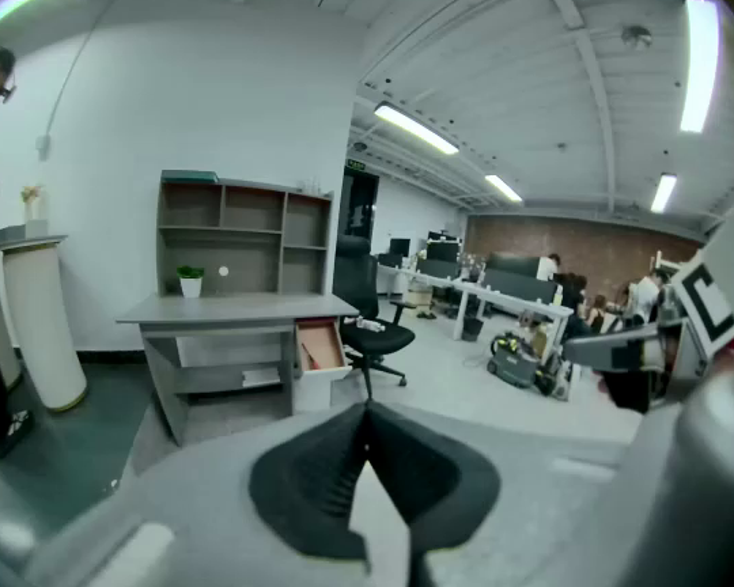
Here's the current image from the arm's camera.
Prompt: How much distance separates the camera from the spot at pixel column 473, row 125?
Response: About 7.1 feet.

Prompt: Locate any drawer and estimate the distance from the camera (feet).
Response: column 318, row 347, 3.0 feet

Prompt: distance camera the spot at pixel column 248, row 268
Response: About 3.5 feet.

